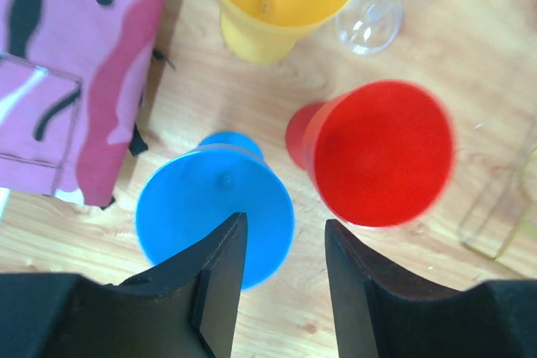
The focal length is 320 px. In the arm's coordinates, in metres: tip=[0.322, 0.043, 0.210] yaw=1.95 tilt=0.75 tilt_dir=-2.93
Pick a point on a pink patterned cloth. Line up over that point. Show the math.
Pink patterned cloth: at (53, 90)
Spot straight below the gripper: (276, 206)
Gap right in the picture ~ -0.157 m
Gap up in the picture ~ 0.072 m
Picture right, in the arm's axes = (cos(yaw), sin(yaw)) = (cos(1.95), sin(1.95)) = (-0.370, 0.929)
Picture up, in the arm's axes = (-sin(yaw), cos(yaw)) = (-0.929, -0.370)
Move = gap right * picture right + gap up * picture up = -0.157 * (-0.370, 0.929) + 0.072 * (-0.929, -0.370) = (-0.009, -0.172) m
New position = tip + move = (0.322, 0.043) + (-0.009, -0.172) = (0.313, -0.129) m
Length of the move = sqrt((-0.009)**2 + (-0.172)**2) = 0.172 m
Lined up already (within 0.02 m)? 0.172 >= 0.02, so no
